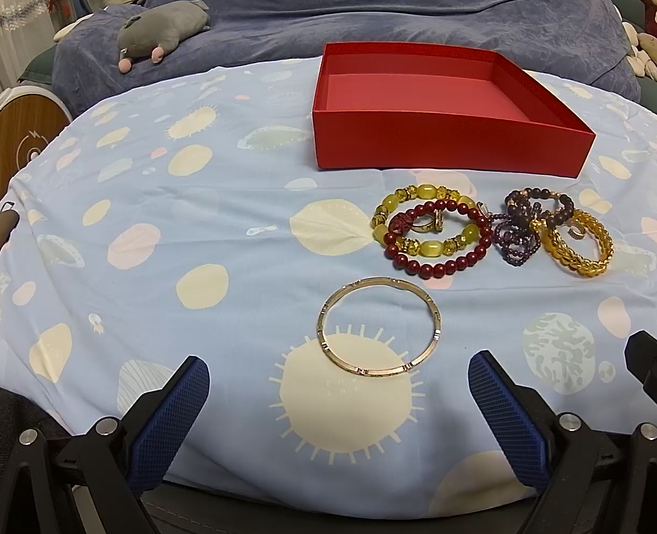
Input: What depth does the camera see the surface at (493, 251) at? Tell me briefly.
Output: The range from the camera to the surface at (493, 251) is 18.8 centimetres.
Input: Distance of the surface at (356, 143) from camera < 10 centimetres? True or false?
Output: false
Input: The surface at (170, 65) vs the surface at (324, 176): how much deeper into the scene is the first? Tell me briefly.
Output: Measured from the camera, the surface at (170, 65) sits behind the surface at (324, 176) by 57.4 centimetres.
